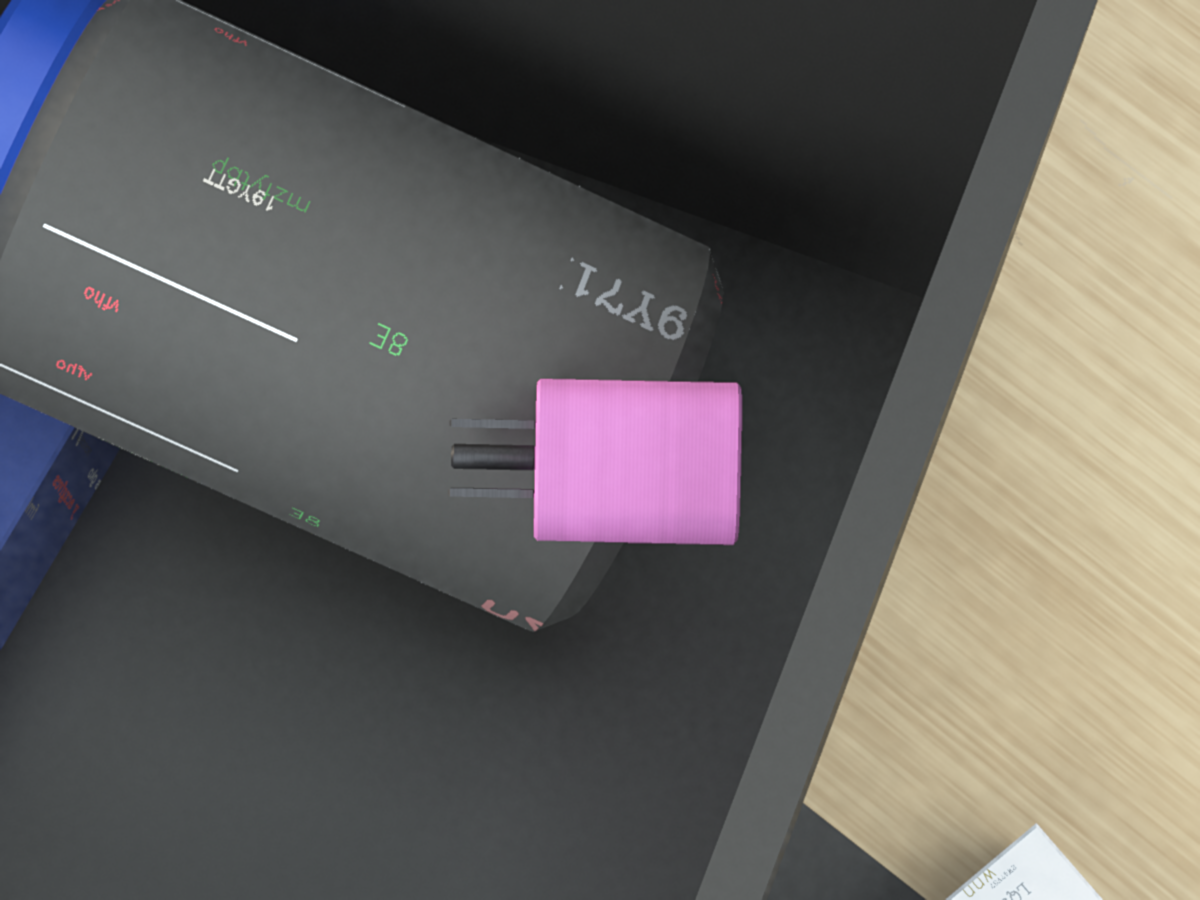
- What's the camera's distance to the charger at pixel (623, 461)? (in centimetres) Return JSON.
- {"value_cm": 52}
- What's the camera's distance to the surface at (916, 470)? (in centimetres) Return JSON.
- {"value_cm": 47}
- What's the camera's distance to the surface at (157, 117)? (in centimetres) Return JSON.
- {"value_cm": 55}
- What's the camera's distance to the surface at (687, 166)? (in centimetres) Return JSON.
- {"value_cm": 64}
